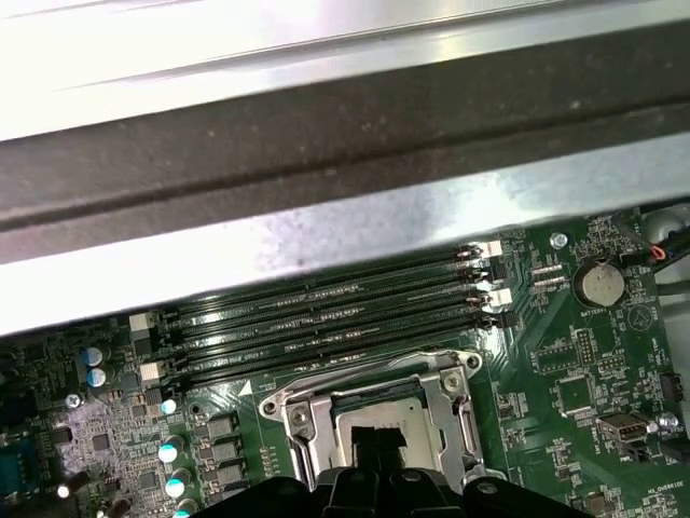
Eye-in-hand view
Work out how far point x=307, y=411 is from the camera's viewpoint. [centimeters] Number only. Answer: 18.5
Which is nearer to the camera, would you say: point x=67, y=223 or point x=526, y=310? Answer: point x=67, y=223
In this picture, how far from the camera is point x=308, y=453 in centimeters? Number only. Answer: 18.5
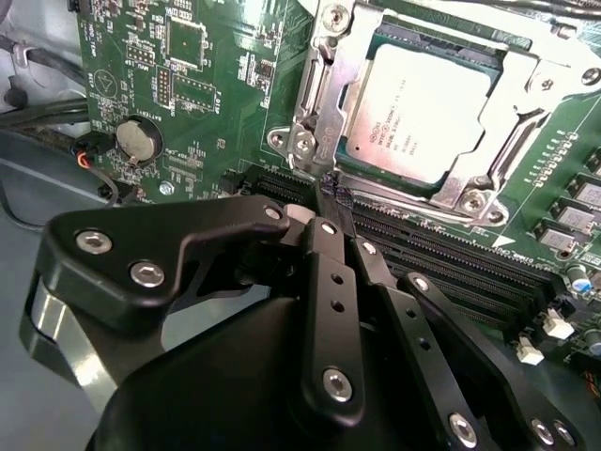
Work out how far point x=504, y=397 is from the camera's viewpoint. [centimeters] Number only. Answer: 8.5
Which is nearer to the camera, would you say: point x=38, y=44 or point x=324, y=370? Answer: point x=324, y=370
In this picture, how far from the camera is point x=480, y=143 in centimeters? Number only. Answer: 12.9
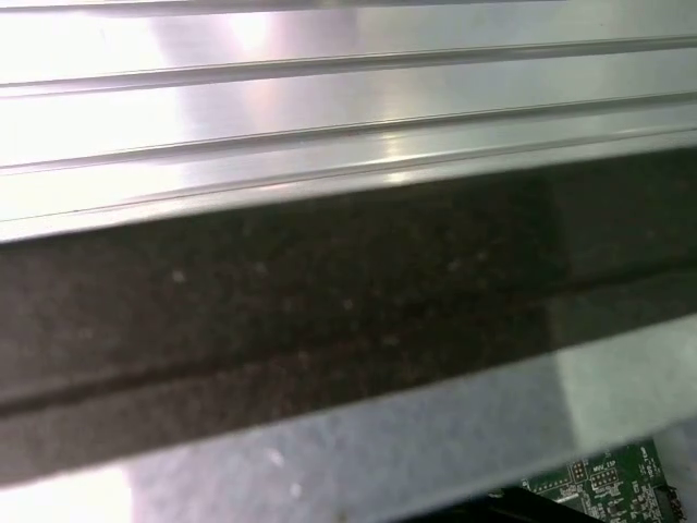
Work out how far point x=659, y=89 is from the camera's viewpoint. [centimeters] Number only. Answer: 26.5
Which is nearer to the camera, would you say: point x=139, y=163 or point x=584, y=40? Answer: point x=139, y=163
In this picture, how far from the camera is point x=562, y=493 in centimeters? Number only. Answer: 17.8
